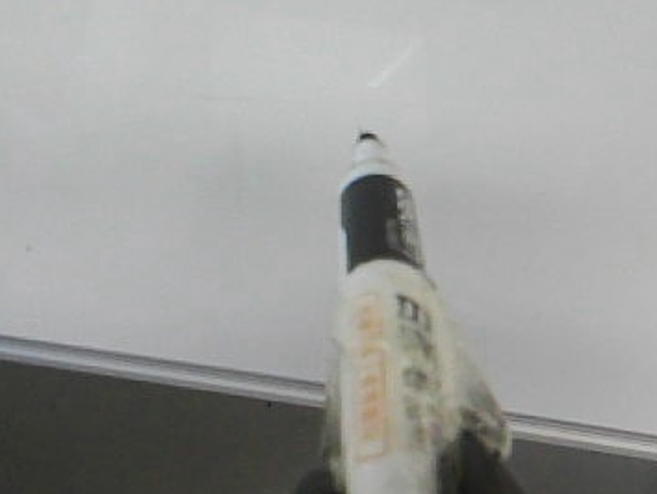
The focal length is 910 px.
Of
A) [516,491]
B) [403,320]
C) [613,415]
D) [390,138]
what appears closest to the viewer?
[516,491]

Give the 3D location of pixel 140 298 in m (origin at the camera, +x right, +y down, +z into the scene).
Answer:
(-0.082, 0.022, 0.405)

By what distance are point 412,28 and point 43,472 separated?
980 mm

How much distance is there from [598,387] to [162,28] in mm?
228

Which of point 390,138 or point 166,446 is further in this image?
point 166,446

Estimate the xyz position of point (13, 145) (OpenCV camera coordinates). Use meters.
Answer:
(-0.117, -0.038, 0.356)

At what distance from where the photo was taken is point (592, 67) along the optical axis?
28.3 cm

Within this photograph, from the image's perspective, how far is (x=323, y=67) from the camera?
0.303m

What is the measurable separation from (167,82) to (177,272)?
3.72 inches

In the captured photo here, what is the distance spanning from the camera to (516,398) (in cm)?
40.0

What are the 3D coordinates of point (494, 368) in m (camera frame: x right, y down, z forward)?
(0.072, 0.053, 0.390)

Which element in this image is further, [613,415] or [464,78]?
[613,415]

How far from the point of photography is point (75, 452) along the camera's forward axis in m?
1.131

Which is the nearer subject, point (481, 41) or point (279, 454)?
point (481, 41)

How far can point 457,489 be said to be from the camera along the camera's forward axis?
106 millimetres

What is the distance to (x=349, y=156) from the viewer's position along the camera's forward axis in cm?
32.7

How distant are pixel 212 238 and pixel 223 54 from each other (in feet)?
0.285

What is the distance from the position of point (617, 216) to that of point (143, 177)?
0.176m

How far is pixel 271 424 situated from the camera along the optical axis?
111.6cm

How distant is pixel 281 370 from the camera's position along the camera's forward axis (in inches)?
16.55

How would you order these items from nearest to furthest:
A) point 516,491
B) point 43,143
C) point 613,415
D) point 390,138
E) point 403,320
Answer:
point 516,491 → point 403,320 → point 390,138 → point 43,143 → point 613,415

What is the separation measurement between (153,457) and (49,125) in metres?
0.837

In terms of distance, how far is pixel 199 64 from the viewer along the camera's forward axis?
31.3 cm
